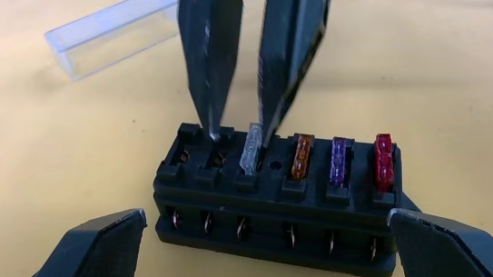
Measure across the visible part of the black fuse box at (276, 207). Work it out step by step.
Actual size ≈ 4.9 cm
Endpoints: (268, 260), (289, 137)
Apparent size = sqrt((289 - 268)^2 + (260 - 137)^2) = 125 px
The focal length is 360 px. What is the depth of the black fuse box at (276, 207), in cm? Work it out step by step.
Distance = focal length * actual size / apparent size = 360 * 4.9 / 125 = 14.1 cm
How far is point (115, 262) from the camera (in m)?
0.081
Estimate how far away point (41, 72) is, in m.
0.250
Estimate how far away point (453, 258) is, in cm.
7.2
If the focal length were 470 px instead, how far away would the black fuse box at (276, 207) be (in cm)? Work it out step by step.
Distance = focal length * actual size / apparent size = 470 * 4.9 / 125 = 18.4 cm
